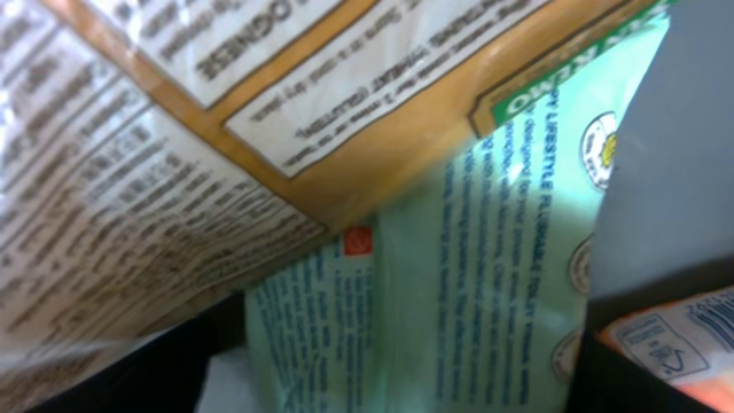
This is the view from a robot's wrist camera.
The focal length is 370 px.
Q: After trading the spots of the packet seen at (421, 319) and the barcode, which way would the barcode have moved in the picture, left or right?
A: Left.
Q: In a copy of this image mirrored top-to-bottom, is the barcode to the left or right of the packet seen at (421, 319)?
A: Right.
